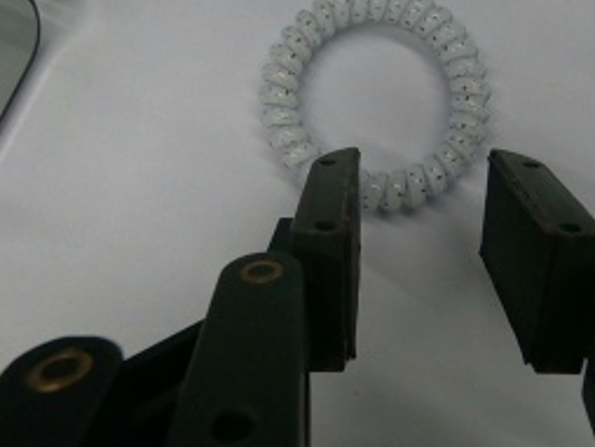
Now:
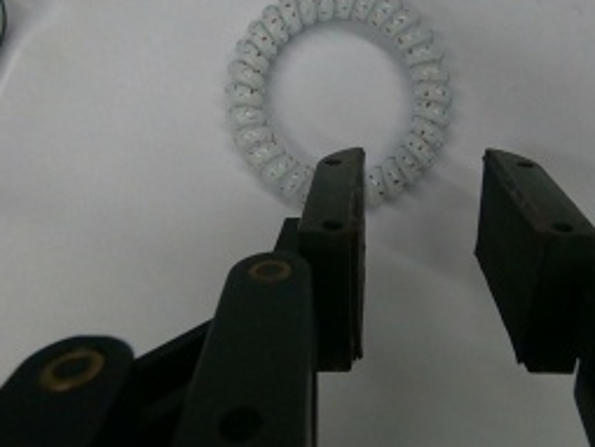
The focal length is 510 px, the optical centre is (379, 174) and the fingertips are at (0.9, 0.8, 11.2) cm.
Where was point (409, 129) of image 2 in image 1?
[448, 126]
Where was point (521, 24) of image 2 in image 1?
[551, 22]
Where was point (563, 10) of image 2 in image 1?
[591, 8]
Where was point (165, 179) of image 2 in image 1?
[195, 187]
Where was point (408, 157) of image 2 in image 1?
[451, 153]
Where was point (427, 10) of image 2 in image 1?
[458, 11]
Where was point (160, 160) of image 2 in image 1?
[190, 168]
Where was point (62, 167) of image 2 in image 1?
[87, 181]
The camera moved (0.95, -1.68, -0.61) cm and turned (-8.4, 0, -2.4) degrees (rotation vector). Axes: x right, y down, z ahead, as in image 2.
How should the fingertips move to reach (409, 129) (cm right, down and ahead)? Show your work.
In image 1: (448, 126)
Lens distortion: small
With the camera's turn undone = (448, 126) rotated by (8.4, 0, 2.4) degrees = (453, 52)
Shift in y = 52 - 129 = -77 px
Pixels from centre = 52 - 174 = -122 px
Depth = (focal length * move down - pixels from centre * move ahead) / shift = (510 * (-1.68) - (-122) * (-0.61)) / (-77) = (-856.8 - 74.42) / (-77) = -931.22 / (-77) = 12.1 cm
Right of the camera = (x - centre x) * depth / focal length = (409 - 379) * 12.1 / 510 = 0.7 cm
Down from the camera = (y - centre y) * depth / focal length = (129 - 174) * 12.1 / 510 = -1.1 cm
Offset = (right, down, depth) - fingertips = (0.7, -1.1, 12.1) - (0.9, 0.8, 11.2) = (-0.2, -1.9, 0.9) cm
Between the fingers? maybe
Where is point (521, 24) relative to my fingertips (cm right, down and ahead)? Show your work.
In image 1: (551, 22)
Lens distortion: small
With the camera's turn undone = (551, 22) rotated by (8.4, 0, 2.4) degrees = (569, -56)
Shift in y = -56 - 24 = -80 px
Pixels from centre = -56 - 174 = -230 px
Depth = (focal length * move down - pixels from centre * move ahead) / shift = (510 * (-1.68) - (-230) * (-0.61)) / (-80) = (-856.8 - 140.3) / (-80) = -997.1 / (-80) = 12.5 cm
Right of the camera = (x - centre x) * depth / focal length = (521 - 379) * 12.5 / 510 = 3.5 cm
Down from the camera = (y - centre y) * depth / focal length = (24 - 174) * 12.5 / 510 = -3.7 cm
Offset = (right, down, depth) - fingertips = (3.5, -3.7, 12.5) - (0.9, 0.8, 11.2) = (2.6, -4.5, 1.3) cm
Between the fingers? no
